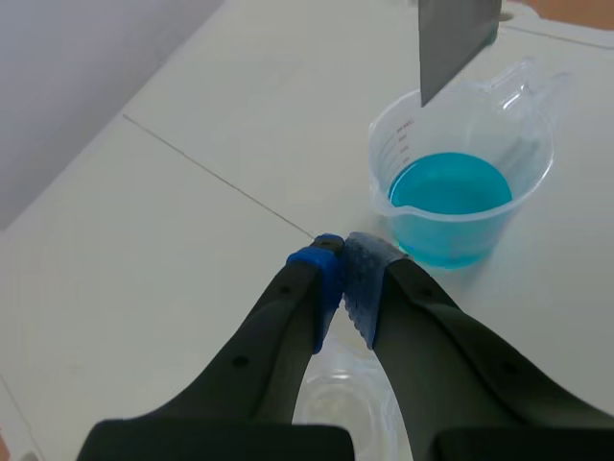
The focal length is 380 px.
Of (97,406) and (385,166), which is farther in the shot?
(97,406)

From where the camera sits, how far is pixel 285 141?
1.153 ft

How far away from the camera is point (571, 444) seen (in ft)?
0.136

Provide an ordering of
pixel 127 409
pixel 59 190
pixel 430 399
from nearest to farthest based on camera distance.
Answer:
pixel 430 399 → pixel 127 409 → pixel 59 190

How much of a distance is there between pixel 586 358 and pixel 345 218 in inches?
6.99

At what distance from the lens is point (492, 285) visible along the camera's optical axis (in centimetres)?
24.7

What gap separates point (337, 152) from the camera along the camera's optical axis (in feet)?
1.078

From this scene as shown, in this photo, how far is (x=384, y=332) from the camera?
0.310ft

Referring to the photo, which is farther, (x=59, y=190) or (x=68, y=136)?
(x=68, y=136)

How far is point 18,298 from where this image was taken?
36.5 centimetres

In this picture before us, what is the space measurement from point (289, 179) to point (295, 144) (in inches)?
1.48

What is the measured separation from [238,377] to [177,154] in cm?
36.7

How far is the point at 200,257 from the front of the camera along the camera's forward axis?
0.323 metres

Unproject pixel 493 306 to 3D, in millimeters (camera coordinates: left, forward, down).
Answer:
(-118, 241, 44)

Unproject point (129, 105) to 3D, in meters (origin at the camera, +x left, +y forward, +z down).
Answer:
(0.216, 0.445, -0.158)

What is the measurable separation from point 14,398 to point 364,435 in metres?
0.297

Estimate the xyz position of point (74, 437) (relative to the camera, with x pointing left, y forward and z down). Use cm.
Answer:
(18.1, 28.6, 15.3)

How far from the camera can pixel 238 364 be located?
62mm

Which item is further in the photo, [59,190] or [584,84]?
[59,190]

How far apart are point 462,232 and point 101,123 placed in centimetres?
55.9

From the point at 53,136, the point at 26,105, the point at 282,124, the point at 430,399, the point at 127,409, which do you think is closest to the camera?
the point at 430,399

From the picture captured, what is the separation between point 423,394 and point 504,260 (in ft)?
0.672

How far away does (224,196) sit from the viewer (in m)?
0.344
